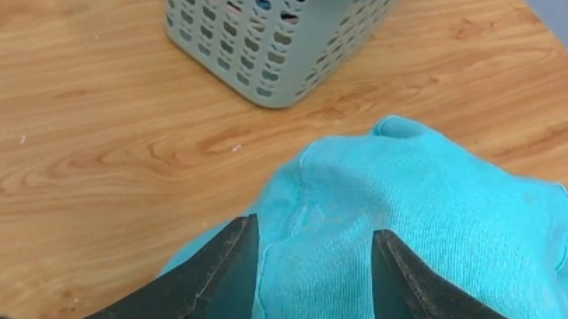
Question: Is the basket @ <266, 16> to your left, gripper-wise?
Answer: yes

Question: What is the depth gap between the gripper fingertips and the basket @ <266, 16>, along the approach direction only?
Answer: 10.6 inches

